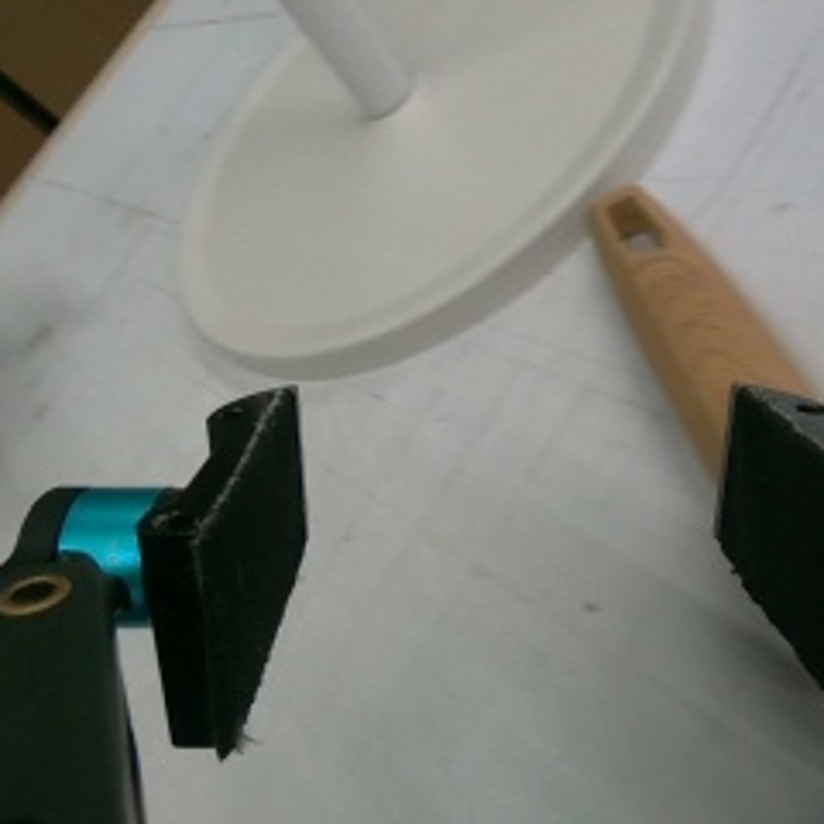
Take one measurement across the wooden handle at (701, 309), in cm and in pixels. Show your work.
Physical size ≈ 2.1 cm
Endpoints: (643, 344), (734, 290)
Size in the image = √((734 − 643)² + (344 − 290)²) = 106 px
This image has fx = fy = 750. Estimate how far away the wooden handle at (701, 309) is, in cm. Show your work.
Distance from the camera = focal length × physical size ÷ size in the image = 750 × 2.1 ÷ 106 = 14.9 cm
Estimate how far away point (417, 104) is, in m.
0.247
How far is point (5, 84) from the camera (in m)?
1.690
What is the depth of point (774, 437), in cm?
8.6
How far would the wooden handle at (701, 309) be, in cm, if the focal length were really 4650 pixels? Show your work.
Distance from the camera = focal length × physical size ÷ size in the image = 4650 × 2.1 ÷ 106 = 92.1 cm
